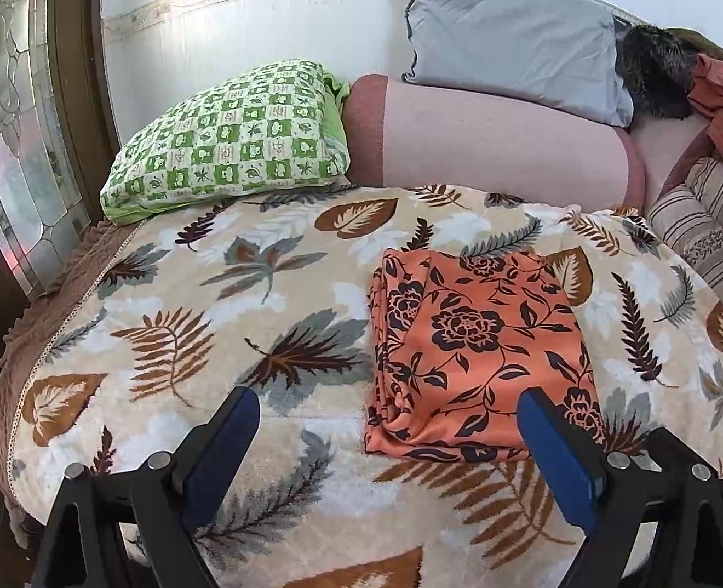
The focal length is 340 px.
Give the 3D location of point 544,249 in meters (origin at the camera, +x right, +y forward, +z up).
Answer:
(0.317, 0.523, 0.079)

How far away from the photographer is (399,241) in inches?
20.92

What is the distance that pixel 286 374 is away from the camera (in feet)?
1.15

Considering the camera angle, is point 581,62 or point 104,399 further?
point 581,62

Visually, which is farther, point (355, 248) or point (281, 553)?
point (355, 248)

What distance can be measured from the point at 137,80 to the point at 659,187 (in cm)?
169.0

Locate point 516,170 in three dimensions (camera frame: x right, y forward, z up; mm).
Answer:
(340, 658, 277)

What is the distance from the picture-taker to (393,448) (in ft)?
0.88

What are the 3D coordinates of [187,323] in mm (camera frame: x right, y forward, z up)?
(-227, 395, -37)

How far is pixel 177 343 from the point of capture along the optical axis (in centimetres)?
36.8

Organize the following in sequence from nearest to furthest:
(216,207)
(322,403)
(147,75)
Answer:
(322,403) → (216,207) → (147,75)

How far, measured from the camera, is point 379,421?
283mm

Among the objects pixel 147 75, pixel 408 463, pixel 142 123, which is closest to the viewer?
pixel 408 463

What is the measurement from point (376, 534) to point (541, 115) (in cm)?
86.0

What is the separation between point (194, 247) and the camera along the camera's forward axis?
1.716ft

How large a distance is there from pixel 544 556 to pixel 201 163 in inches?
28.81

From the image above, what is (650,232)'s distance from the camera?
608mm

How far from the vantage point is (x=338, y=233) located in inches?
21.57

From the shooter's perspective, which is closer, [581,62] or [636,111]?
[581,62]

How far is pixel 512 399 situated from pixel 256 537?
0.26 m

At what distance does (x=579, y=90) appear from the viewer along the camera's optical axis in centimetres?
61.0

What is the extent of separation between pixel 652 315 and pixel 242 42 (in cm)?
120.1

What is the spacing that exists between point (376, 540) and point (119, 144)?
1320 millimetres
